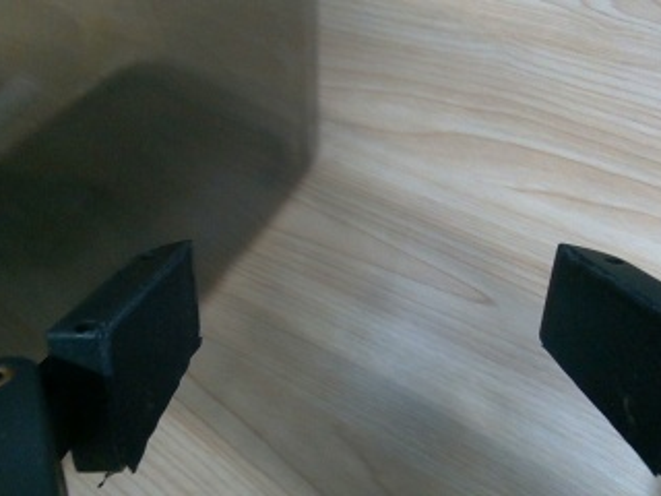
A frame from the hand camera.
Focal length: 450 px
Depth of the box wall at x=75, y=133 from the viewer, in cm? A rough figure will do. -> 20
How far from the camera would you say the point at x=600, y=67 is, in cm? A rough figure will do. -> 19
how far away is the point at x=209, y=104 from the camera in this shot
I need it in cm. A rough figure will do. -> 20
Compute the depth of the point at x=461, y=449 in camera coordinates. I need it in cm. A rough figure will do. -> 12
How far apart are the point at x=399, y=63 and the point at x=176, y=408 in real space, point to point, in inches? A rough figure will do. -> 7
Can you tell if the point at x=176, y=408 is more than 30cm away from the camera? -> no
